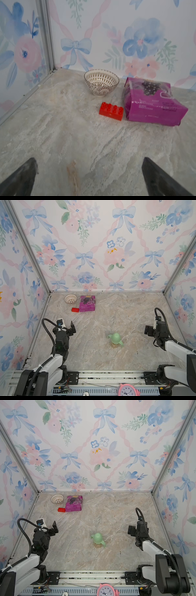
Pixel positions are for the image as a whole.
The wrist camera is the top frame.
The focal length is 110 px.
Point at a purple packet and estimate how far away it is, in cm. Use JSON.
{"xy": [154, 103], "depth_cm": 26.5}
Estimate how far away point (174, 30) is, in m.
0.41
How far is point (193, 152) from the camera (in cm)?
24.8
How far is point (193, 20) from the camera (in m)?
0.38
